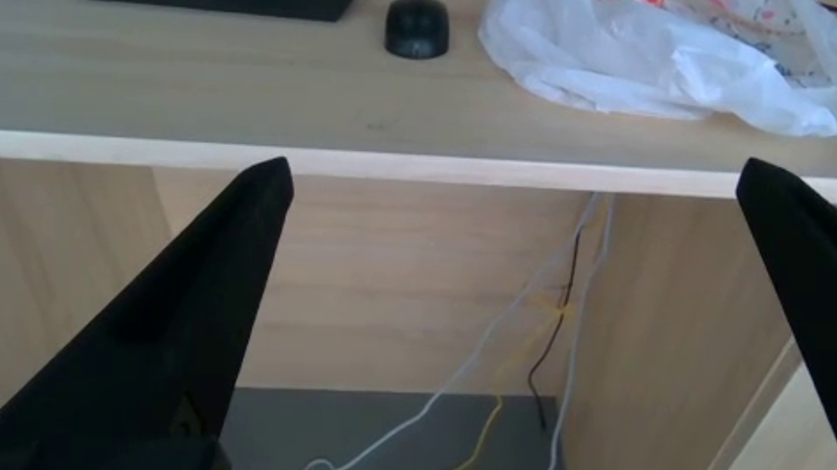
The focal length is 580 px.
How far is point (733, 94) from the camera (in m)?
0.360
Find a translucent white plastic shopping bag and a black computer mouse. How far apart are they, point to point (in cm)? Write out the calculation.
Translucent white plastic shopping bag: pixel (742, 53), depth ~ 34.3 cm
Black computer mouse: pixel (416, 39), depth ~ 45.2 cm
Offset across the image ~ 20.8 cm
Depth offset = 45.2 - 34.3 = 10.9 cm
Distance = sqrt(offset across the image**2 + depth offset**2) = sqrt(20.8**2 + 10.9**2) = 23.5 cm
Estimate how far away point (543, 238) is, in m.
1.032
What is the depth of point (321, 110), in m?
0.379
